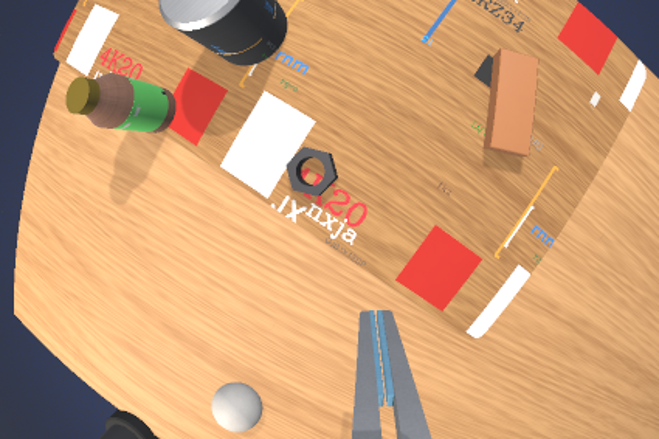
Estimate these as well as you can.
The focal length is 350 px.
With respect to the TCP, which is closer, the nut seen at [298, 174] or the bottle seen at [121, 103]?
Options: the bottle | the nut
the nut
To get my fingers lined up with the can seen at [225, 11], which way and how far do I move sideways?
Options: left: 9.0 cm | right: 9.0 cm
left: 9.0 cm
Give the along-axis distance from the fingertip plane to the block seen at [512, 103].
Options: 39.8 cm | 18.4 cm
18.4 cm
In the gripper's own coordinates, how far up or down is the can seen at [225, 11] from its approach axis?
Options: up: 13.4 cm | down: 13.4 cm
up: 13.4 cm
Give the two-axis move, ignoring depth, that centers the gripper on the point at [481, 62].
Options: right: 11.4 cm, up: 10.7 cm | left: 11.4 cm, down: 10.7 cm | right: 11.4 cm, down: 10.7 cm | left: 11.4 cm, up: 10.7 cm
right: 11.4 cm, up: 10.7 cm
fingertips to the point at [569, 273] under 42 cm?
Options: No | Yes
Yes
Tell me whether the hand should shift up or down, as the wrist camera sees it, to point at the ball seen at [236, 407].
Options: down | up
down
